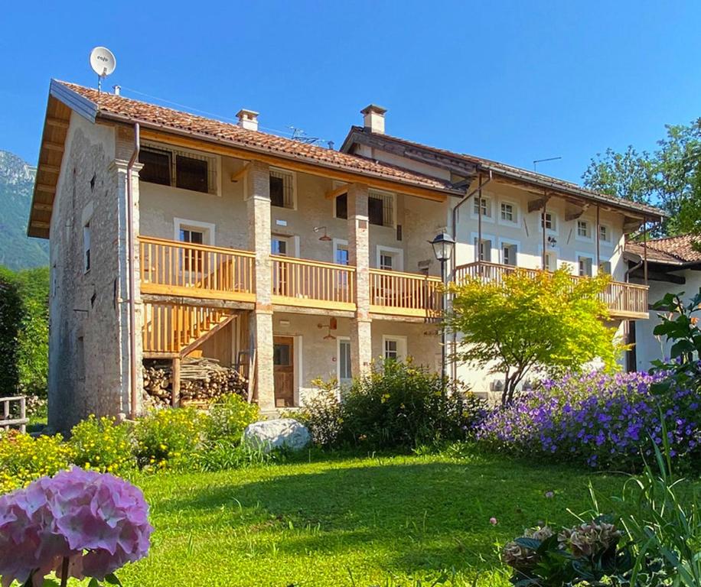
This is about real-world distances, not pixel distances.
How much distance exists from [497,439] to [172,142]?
8819mm

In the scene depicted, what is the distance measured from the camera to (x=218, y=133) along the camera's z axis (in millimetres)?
14195

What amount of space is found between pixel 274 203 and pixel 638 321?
52.0 feet

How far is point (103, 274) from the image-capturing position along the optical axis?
47.2 feet

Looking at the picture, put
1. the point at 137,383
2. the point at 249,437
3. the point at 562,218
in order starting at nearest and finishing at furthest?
1. the point at 249,437
2. the point at 137,383
3. the point at 562,218

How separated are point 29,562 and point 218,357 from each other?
50.6 feet

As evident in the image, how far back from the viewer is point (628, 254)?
945 inches

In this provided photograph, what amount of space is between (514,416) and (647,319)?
17.3 meters

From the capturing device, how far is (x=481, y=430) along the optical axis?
10.2 m

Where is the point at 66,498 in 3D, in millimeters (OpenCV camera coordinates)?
(-660, 479, 1520)

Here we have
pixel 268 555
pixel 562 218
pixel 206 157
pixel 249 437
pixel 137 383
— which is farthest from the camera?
pixel 562 218

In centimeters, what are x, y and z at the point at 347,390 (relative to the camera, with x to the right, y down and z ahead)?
(-7, 187, 1249)

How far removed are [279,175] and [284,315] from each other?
380 centimetres

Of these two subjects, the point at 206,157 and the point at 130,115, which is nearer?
the point at 130,115

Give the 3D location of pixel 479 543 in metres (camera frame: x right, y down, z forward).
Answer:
(0.90, 1.74, 4.54)

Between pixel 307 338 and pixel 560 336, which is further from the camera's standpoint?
pixel 307 338

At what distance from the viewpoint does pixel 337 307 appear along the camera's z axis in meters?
15.9

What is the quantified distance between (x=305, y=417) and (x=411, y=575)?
812 centimetres

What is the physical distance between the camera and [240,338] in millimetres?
16641

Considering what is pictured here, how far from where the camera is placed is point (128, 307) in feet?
42.7

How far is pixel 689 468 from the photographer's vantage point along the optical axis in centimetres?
722

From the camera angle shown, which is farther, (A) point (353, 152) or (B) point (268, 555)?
(A) point (353, 152)

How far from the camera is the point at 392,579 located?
10.8 feet
